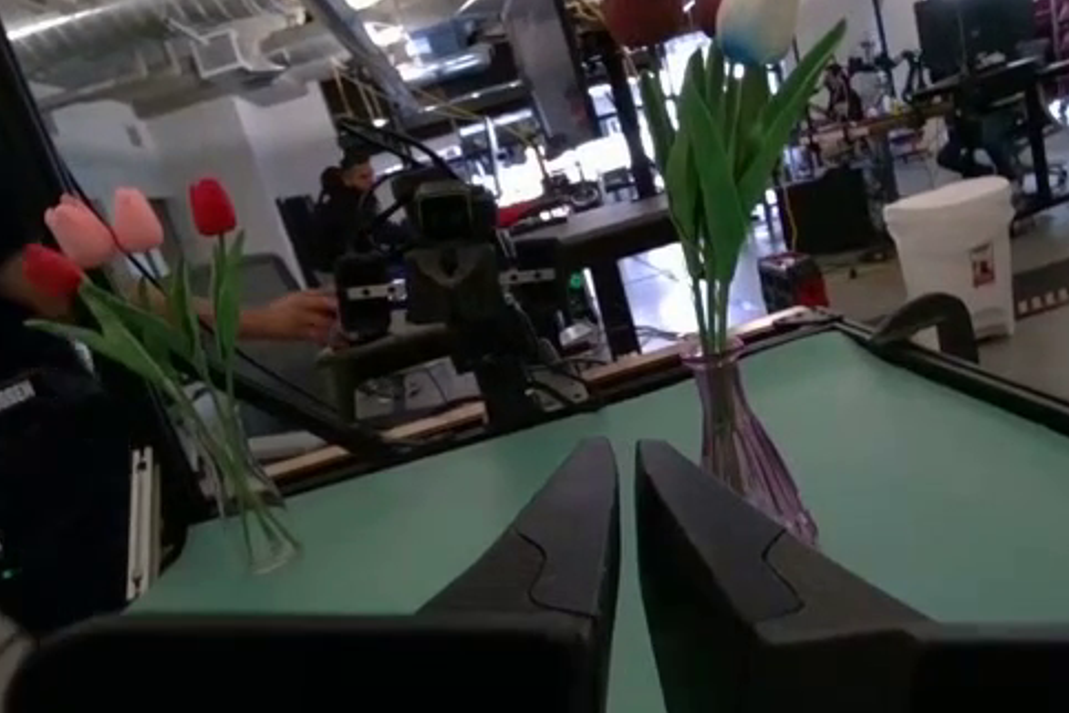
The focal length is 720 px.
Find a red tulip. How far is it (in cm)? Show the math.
Position in the image: (211, 204)
Edges: (205, 180), (219, 234)
Span in pixels = √((219 − 205)² + (234 − 180)²) = 56 px
Real span ≈ 4.3 cm
Depth = focal length × real span ÷ span in pixels = 720 × 4.3 ÷ 56 = 55.3 cm
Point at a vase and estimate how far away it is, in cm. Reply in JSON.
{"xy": [742, 461], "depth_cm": 38.5}
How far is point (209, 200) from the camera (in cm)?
57.0
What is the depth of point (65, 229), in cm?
48.3
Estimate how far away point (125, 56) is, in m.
4.645
